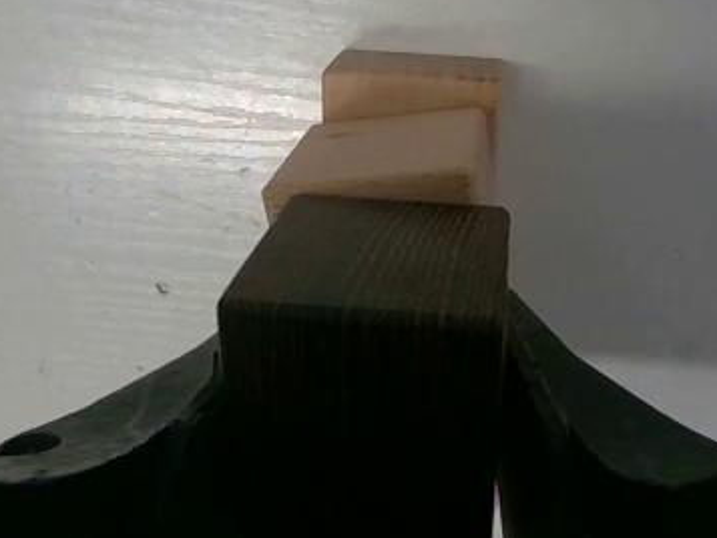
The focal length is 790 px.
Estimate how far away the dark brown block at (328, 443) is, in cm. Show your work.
Physical span ≈ 2.9 cm
Endpoints: (231, 440), (496, 450)
Span in pixels = √((496 - 231)² + (450 - 440)²) = 265 px
Distance = focal length · physical span / span in pixels = 790 · 2.9 / 265 = 8.6 cm
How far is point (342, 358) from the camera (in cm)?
8.1
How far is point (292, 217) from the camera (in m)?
0.10
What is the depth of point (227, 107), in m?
0.15
